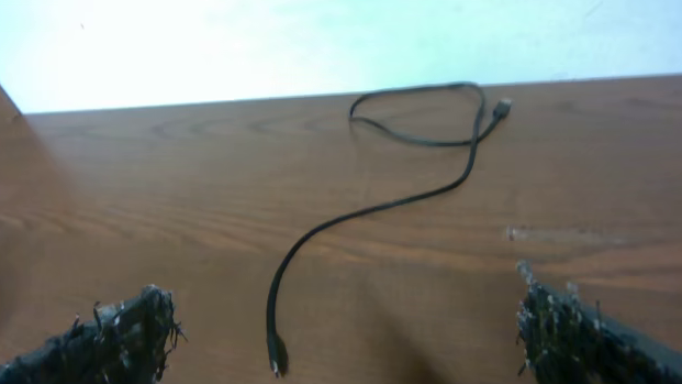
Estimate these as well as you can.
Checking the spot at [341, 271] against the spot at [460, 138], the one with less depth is the spot at [341, 271].
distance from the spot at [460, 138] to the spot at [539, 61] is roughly 0.182 meters
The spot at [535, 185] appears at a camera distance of 0.336 meters.
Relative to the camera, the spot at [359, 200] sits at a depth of 0.365 meters.
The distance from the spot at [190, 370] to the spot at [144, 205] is 0.250 meters.
